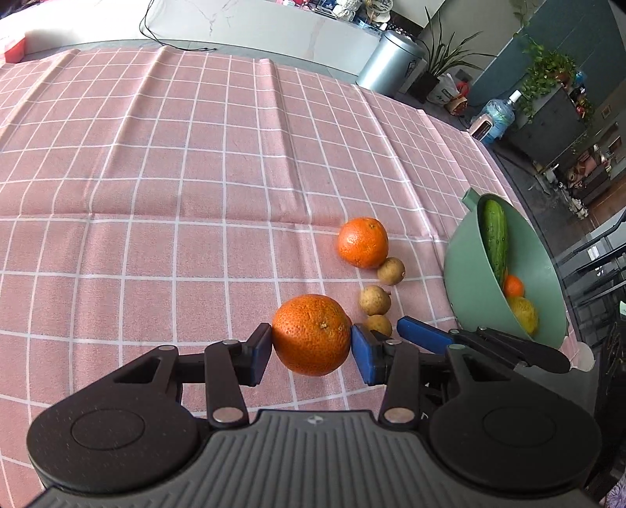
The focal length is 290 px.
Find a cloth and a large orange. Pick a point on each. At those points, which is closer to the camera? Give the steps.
Cloth: pixel (177, 193), depth ≈ 21.6 cm
Large orange: pixel (309, 327), depth ≈ 14.0 cm
Comparison: 14.0 < 21.6
Closer to the camera: large orange
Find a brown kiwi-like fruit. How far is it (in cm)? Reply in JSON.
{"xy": [392, 270], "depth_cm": 24.6}
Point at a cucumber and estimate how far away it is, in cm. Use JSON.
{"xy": [494, 231], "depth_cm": 27.6}
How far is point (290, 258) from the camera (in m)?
0.24
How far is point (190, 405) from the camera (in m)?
0.16
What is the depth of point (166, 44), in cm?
100.2
